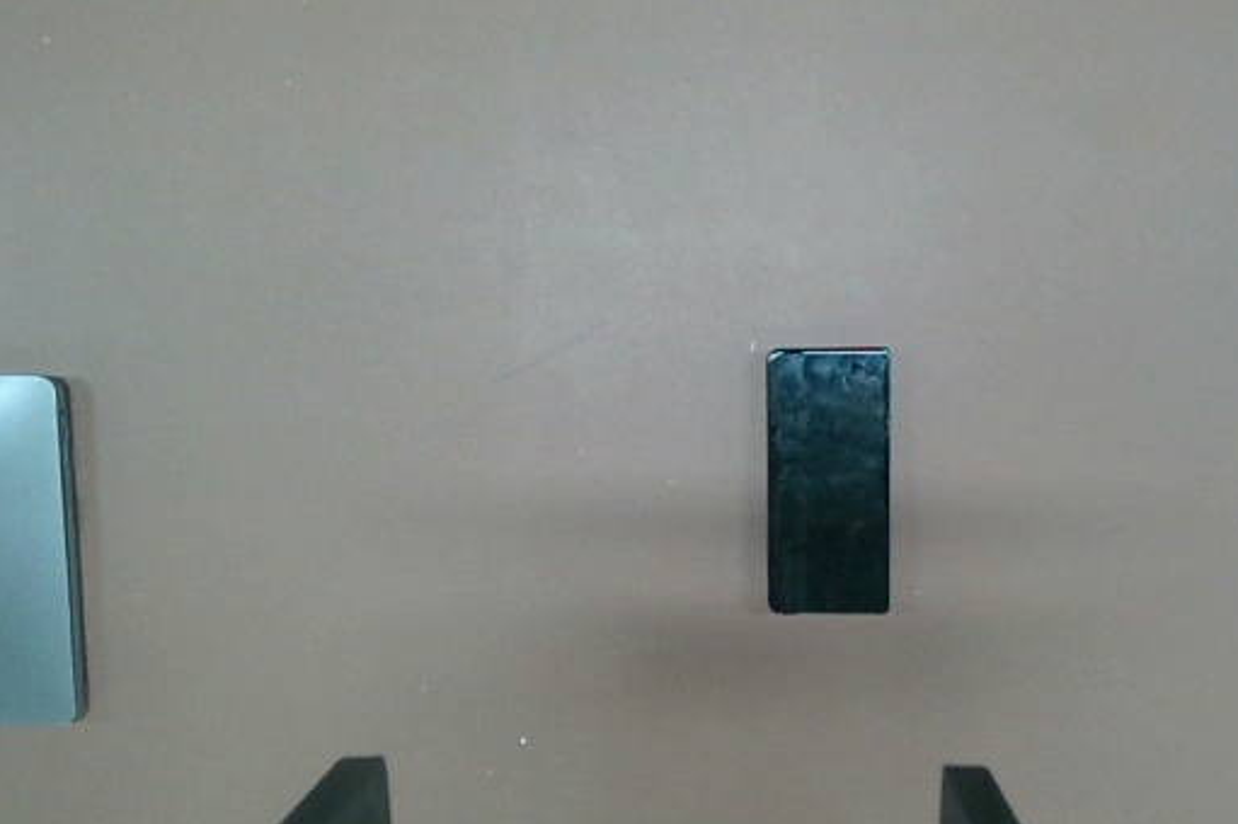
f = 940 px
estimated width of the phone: 7.1 centimetres
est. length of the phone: 15.4 centimetres
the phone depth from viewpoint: 55.2 centimetres
